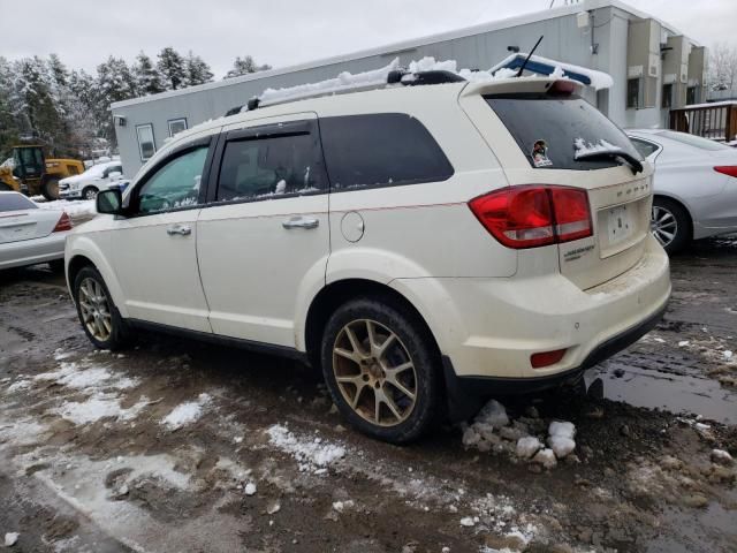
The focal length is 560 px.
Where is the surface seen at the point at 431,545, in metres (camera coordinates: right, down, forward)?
(0.25, 1.08, 2.24)

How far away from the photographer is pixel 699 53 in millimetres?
17578

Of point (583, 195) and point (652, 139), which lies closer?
point (583, 195)

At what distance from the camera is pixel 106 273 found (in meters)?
4.57

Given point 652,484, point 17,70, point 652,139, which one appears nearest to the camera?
point 652,484

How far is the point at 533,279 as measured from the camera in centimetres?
239

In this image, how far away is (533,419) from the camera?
306 cm

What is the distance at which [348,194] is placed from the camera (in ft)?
9.37

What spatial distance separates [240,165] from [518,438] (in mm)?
2291

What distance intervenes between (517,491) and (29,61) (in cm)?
8112

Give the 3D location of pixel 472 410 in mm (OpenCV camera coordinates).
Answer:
(505, 650, 2709)

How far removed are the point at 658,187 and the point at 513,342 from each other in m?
4.80

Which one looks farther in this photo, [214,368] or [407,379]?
[214,368]

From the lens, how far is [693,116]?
16.0 metres

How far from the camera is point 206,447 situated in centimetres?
316

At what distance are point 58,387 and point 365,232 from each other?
2.98 metres

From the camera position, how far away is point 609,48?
38.4 feet

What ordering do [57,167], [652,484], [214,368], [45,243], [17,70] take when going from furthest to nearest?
[17,70], [57,167], [45,243], [214,368], [652,484]

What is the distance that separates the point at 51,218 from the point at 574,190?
27.8 ft

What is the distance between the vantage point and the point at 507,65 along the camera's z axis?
446 inches

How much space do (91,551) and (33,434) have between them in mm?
1451

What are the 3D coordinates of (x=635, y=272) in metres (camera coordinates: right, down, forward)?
(1.38, -0.02, 2.89)
